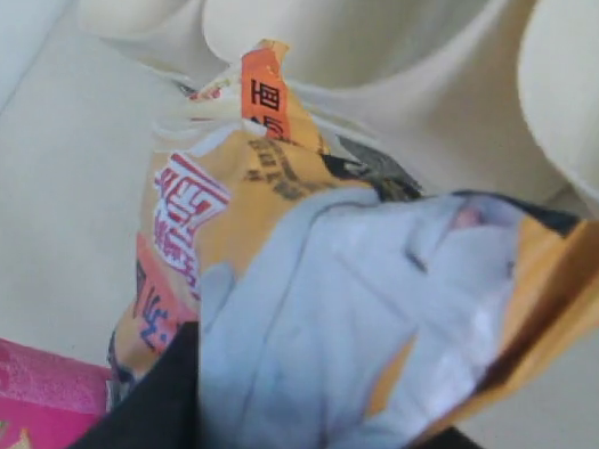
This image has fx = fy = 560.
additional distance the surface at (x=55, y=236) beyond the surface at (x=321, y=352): 555 mm
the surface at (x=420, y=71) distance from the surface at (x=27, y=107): 797 mm
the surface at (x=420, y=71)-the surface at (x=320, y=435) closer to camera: the surface at (x=320, y=435)
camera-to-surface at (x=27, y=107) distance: 845 mm
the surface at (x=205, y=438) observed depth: 84 mm
